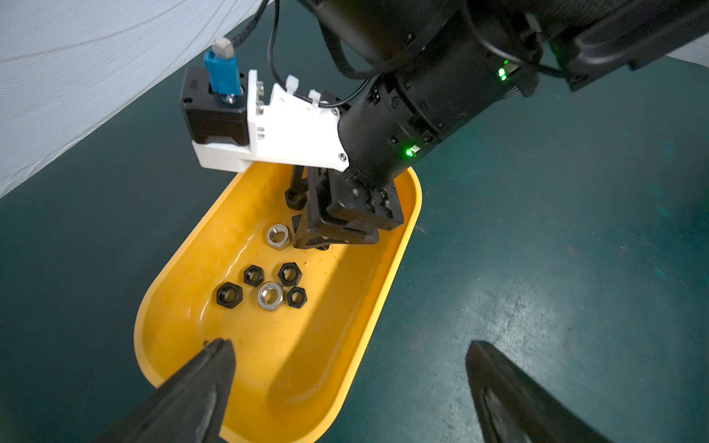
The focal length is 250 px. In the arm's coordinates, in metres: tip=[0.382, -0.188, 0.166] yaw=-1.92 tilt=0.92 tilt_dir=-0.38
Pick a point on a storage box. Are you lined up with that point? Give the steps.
Storage box: pixel (307, 364)
Going straight down, the gripper lands at: (343, 346)
Offset right in the image ≈ -0.032 m
Offset up in the image ≈ -0.014 m
Image right, in the arm's axes = (cos(yaw), sin(yaw)) = (cos(-1.92), sin(-1.92)) = (-0.342, -0.940)
Image up, in the arm's axes = (-sin(yaw), cos(yaw)) = (0.940, -0.342)
Move = offset right × image right + offset up × image up = -0.032 × (-0.342, -0.940) + (-0.014) × (0.940, -0.342) = (-0.002, 0.035) m
Goal = tip + move = (0.382, -0.188) + (-0.002, 0.035) = (0.380, -0.153) m
Distance to move = √((-0.002)² + 0.035²) = 0.035 m
Lined up (within 0.02 m)? 0.035 ≥ 0.02, so no
